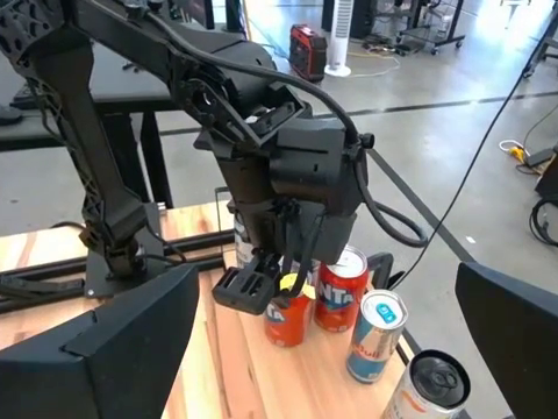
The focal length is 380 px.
How much is the width of the blue can at (x=384, y=313), in mm? Format: JSON Answer: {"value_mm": 50}
Give me the depth of the blue can at (x=384, y=313). Give it in mm. Format: JSON Answer: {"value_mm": 416}
Depth reading at the red can at (x=344, y=277), in mm? Format: JSON Answer: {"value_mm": 467}
